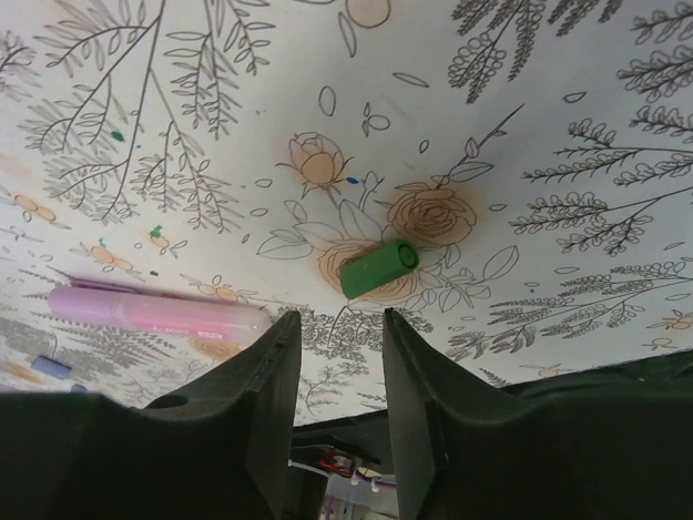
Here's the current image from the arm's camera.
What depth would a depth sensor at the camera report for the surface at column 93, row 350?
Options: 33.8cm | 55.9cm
33.8cm
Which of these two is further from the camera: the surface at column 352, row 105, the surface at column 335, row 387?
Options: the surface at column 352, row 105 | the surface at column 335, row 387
the surface at column 335, row 387
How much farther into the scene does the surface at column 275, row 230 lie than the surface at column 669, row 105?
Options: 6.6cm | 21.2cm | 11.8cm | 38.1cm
6.6cm
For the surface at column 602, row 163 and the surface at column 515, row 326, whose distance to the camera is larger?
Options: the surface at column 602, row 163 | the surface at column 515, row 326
the surface at column 515, row 326
